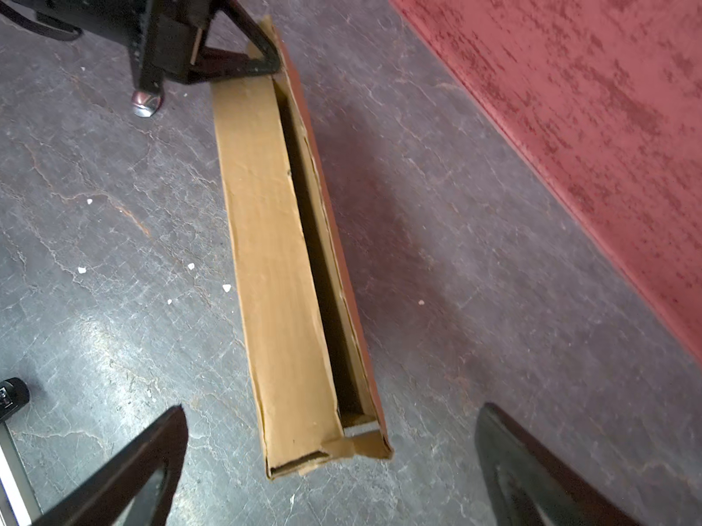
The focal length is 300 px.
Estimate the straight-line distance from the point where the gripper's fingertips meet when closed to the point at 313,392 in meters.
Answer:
0.092

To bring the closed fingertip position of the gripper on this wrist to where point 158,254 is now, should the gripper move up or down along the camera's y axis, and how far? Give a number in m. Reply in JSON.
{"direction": "up", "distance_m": 0.059}

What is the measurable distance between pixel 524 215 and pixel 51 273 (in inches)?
24.23

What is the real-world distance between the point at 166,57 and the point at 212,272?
0.221 metres

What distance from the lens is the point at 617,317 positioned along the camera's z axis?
1.470ft

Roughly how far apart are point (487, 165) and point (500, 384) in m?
0.295

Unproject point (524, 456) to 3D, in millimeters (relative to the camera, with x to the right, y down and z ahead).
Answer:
(43, 45, 78)

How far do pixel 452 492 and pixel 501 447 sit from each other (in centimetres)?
32.0

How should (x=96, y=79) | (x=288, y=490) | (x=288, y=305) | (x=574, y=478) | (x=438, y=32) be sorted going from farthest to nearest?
(x=438, y=32) > (x=96, y=79) > (x=288, y=490) > (x=288, y=305) > (x=574, y=478)

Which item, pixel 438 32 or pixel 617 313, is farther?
pixel 438 32

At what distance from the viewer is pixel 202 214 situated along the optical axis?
13.96 inches

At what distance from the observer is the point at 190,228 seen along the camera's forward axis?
0.347 meters

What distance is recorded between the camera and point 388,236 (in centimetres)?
40.3

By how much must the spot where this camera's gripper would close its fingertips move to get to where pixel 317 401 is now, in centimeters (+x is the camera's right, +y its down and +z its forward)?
(-1.4, 3.0, 8.6)

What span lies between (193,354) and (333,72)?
0.426m

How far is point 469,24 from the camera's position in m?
0.475

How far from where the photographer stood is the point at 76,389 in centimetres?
27.9

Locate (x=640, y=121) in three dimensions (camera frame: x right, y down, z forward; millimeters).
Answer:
(347, -160, 383)

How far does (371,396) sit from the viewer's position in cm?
19.0

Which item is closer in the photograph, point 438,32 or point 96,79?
point 96,79

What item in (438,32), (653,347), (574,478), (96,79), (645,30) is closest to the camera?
(574,478)

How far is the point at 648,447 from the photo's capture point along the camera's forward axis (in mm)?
405

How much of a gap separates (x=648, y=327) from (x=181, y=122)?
70.5 cm

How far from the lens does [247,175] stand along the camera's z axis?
21.1cm

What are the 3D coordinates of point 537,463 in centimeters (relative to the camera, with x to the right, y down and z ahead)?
(4.4, 4.4, 7.5)

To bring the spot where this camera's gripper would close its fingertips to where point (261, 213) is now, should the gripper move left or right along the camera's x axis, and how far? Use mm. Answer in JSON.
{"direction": "left", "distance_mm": 57}
